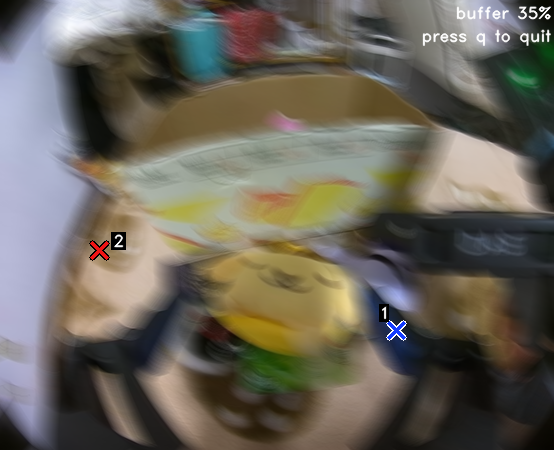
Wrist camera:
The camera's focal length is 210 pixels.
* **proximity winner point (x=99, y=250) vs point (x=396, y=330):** point (x=396, y=330)
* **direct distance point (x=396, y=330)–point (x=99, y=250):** 34.0 cm
